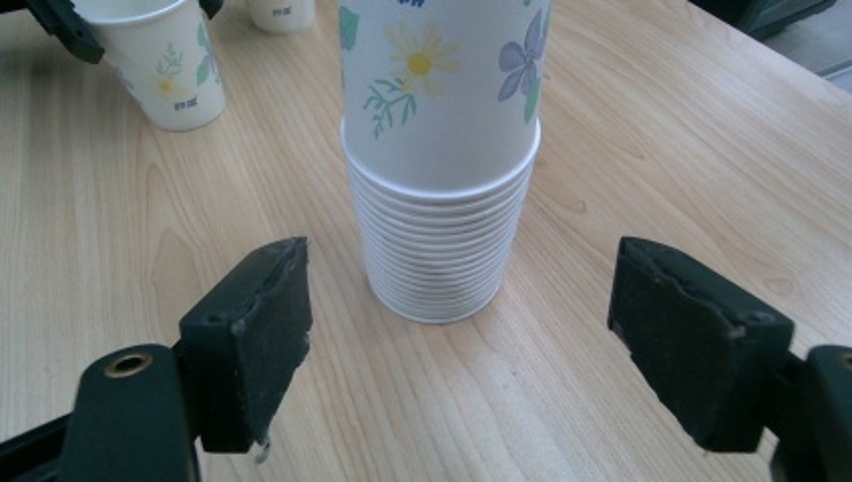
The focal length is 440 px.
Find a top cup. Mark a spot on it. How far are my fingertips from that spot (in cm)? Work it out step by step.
Where the fingertips would meet: at (459, 266), depth ≈ 11.2 cm
Top cup: at (443, 55), depth ≈ 10.8 cm
Ahead = object depth − fingertip depth = 10.8 − 11.2 = -0.4 cm
Right of the fingertips ≈ -0.4 cm
Down from the fingertips ≈ -5.2 cm
Total distance = √(ahead² + right² + down²) = √((-0.4)² + (-0.4)² + (-5.2)²) = 5.2 cm
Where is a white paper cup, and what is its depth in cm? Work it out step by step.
Position in the image: (149, 33)
Edge pixels: (119, 75), (204, 25)
Size in pixels = √((204 − 119)² + (75 − 25)²) = 99 px
Real size ≈ 5.9 cm
Depth = focal length × real size / size in pixels = 440 × 5.9 / 99 = 26.2 cm
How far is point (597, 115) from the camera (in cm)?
30.9
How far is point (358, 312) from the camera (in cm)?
22.0
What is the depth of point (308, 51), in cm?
35.4
